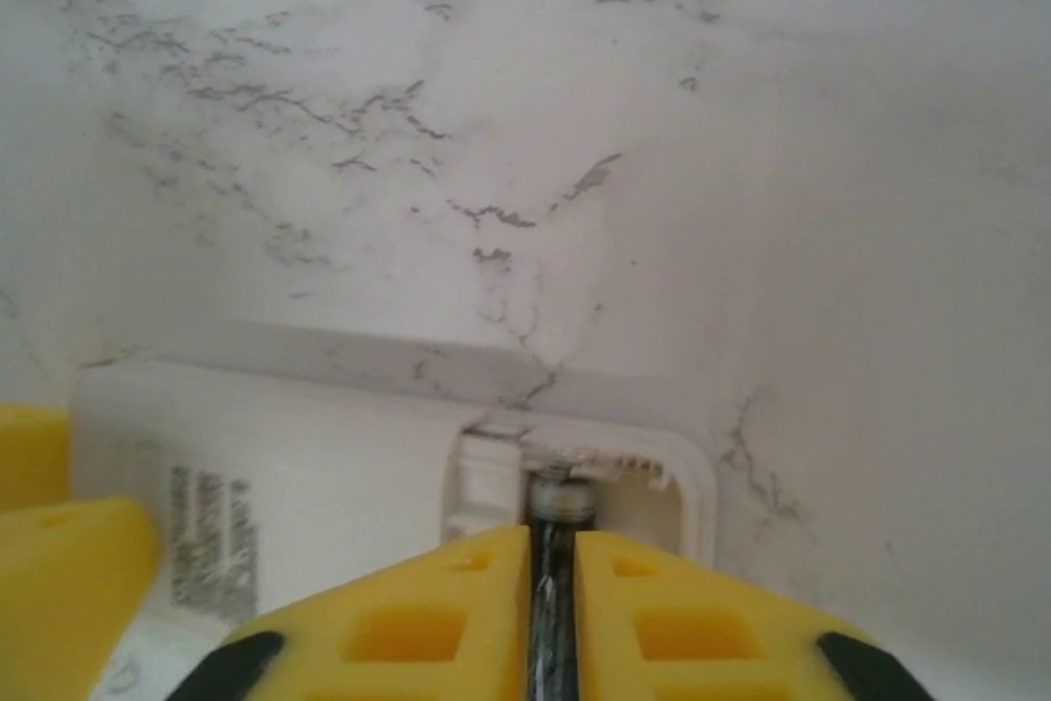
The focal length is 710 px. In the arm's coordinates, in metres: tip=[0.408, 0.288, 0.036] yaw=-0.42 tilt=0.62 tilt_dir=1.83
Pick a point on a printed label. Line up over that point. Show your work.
Printed label: pixel (213, 535)
Where the gripper would land: (572, 548)
Offset right in the picture ≈ -0.066 m
Offset up in the picture ≈ -0.005 m
Picture right, in the arm's axes = (cos(yaw), sin(yaw)) = (cos(-0.42), sin(-0.42)) = (0.913, -0.408)
Picture up, in the arm's axes = (-sin(yaw), cos(yaw)) = (0.408, 0.913)
Move = offset right × picture right + offset up × picture up = -0.066 × (0.913, -0.408) + (-0.005) × (0.408, 0.913) = (-0.062, 0.022) m
New position = tip + move = (0.408, 0.288) + (-0.062, 0.022) = (0.346, 0.310) m
Length of the move = √((-0.062)² + 0.022²) = 0.066 m
Lined up before moving (within 0.02 m)? 0.066 ≥ 0.02, so no
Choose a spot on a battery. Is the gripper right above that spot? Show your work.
Battery: pixel (562, 505)
Where the gripper would land: (572, 548)
Offset right in the picture ≈ -0.002 m
Offset up in the picture ≈ 0.006 m
Picture right, in the arm's axes = (cos(yaw), sin(yaw)) = (cos(-0.42), sin(-0.42)) = (0.913, -0.408)
Picture up, in the arm's axes = (-sin(yaw), cos(yaw)) = (0.408, 0.913)
Move = offset right × picture right + offset up × picture up = -0.002 × (0.913, -0.408) + 0.006 × (0.408, 0.913) = (0.001, 0.006) m
New position = tip + move = (0.408, 0.288) + (0.001, 0.006) = (0.409, 0.294) m
Length of the move = √(0.001² + 0.006²) = 0.006 m
Lined up (within 0.02 m)? 0.006 < 0.02, so yes
